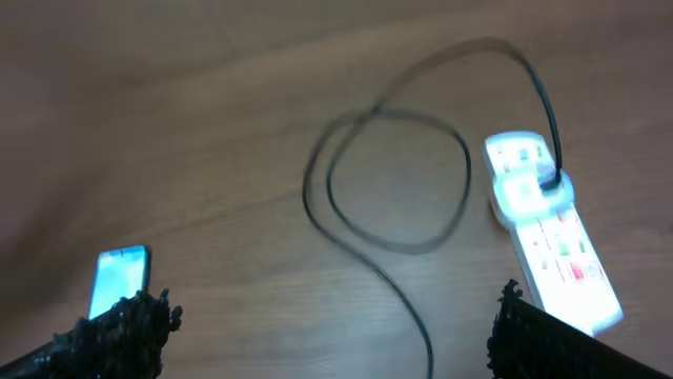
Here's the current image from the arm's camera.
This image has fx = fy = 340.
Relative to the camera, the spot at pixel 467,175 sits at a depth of 16.1 in.
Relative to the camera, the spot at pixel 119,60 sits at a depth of 22.3 in.
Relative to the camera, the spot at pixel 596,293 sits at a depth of 12.2 in.
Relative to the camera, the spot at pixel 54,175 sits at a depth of 21.8 in.
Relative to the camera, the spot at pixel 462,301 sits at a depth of 13.9 in.
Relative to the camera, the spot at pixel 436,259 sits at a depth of 14.8 in.
